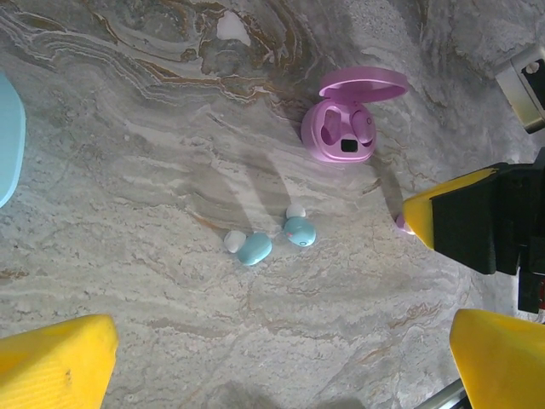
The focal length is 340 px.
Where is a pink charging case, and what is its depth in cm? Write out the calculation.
Location: (337, 128)
Opposite edges: (322, 160), (374, 67)
Size in the image = √((374 - 322)² + (160 - 67)²) = 107 px
Physical size ≈ 6.2 cm
Depth = focal length × physical size / size in the image = 340 × 6.2 / 107 = 19.7 cm
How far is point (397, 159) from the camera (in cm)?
27.6
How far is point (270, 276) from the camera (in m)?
0.21
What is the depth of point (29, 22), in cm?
14.0
